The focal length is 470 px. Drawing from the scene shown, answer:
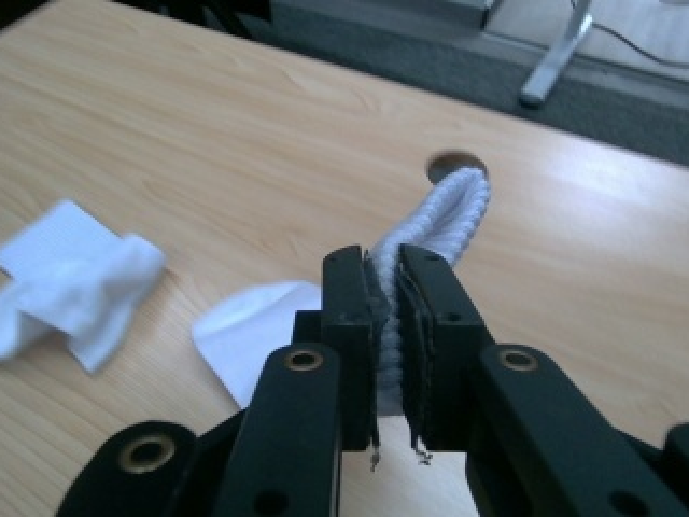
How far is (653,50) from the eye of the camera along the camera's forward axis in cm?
143.3

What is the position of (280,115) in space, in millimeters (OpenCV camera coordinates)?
(-59, -132, 429)

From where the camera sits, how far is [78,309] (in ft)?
0.928

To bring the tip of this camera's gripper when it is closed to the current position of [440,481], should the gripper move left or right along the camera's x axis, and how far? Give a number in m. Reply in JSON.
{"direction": "right", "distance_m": 0.045}

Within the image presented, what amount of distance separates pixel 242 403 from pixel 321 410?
238mm

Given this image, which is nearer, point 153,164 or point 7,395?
point 7,395

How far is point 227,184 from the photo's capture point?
0.385 metres

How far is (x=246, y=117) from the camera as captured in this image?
1.407ft

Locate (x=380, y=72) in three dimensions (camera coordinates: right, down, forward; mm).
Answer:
(110, -578, 1449)

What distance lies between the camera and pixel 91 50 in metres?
0.501

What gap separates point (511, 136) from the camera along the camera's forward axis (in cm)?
40.3

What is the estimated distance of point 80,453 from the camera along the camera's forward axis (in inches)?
10.69

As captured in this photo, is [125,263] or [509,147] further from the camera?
[509,147]

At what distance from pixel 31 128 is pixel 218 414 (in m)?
0.345

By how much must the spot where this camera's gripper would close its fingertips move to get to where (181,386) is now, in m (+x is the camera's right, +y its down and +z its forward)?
(-0.110, 0.072, 0.178)

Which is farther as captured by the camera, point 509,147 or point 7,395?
point 509,147

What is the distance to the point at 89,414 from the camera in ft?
0.931

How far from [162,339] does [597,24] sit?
1.732 meters

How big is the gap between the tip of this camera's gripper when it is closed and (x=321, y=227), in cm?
24.7

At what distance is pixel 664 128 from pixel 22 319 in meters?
1.494

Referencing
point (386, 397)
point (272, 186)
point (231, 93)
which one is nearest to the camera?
point (386, 397)

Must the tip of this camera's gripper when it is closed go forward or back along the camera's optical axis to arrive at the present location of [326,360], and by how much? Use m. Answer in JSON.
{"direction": "back", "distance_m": 0.041}

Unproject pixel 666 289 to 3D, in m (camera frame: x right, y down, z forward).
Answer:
(0.218, 0.021, 0.317)

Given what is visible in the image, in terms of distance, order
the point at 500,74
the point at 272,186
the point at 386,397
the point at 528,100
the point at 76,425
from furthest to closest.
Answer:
the point at 500,74, the point at 528,100, the point at 272,186, the point at 76,425, the point at 386,397

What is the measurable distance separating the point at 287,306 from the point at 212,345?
55 mm

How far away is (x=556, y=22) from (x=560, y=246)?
5.033ft

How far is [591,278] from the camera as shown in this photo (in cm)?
32.3
